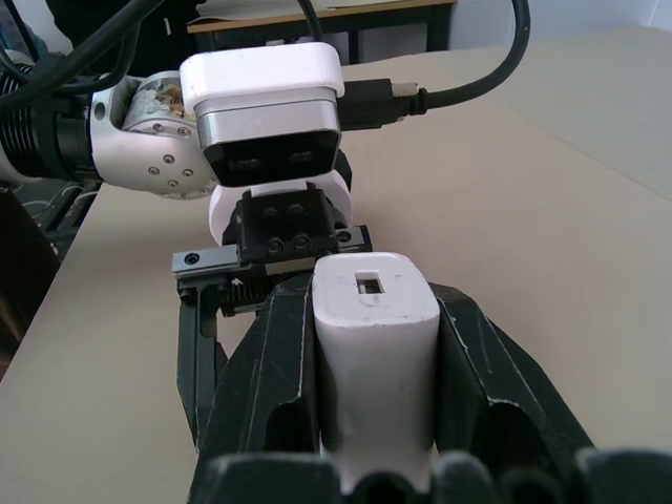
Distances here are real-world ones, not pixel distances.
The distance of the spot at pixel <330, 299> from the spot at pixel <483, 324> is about 3 cm.
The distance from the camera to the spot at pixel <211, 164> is 13 cm.
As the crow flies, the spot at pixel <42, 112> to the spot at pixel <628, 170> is 41 cm.
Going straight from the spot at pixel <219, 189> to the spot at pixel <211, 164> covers 6 cm.
